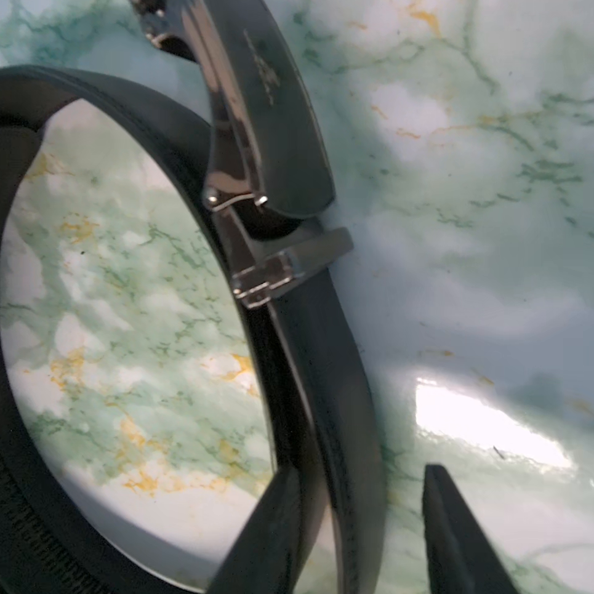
**Question:** Compute the left/right, up/down and forward/back components of the move to the metal buckle near (197, 4), in the hand frame. I need it in centimeters.
**Answer:** Left 3.3cm, up 9.3cm, forward 3.9cm.

